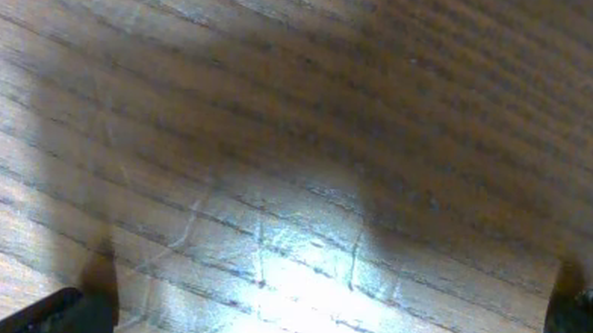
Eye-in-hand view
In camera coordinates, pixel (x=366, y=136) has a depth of 3.3 in.
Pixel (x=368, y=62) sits 3.1 in from the camera.
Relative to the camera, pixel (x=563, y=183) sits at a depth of 3.3 in.
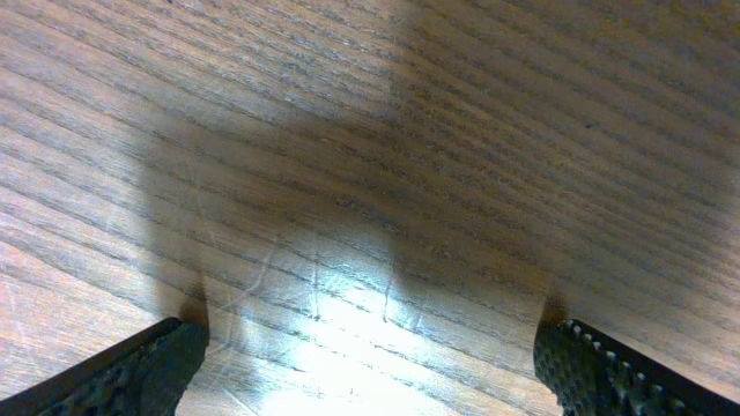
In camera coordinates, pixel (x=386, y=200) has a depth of 3.3 in.
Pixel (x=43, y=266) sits 3.5 in from the camera.
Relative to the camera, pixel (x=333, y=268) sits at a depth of 3.5 in.
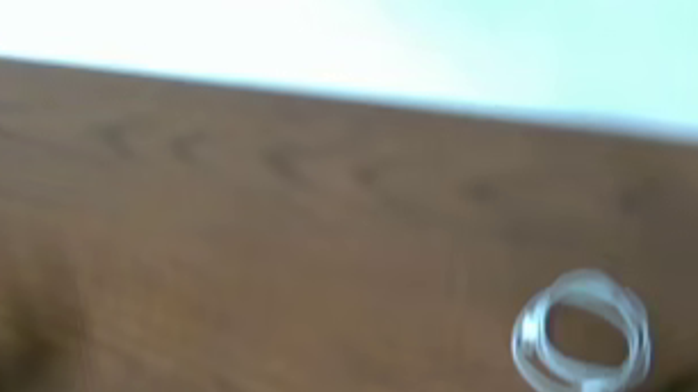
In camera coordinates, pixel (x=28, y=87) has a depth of 34.7 in.
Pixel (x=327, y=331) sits 23.9 in from the camera.
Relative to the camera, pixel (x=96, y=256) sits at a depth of 27.3 in.
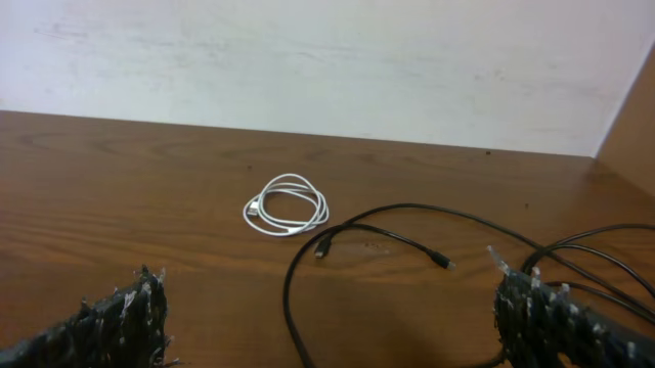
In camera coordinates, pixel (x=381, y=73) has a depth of 22.2 in.
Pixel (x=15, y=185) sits 15.9 in from the camera.
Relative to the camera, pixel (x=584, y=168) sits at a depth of 23.8 in.
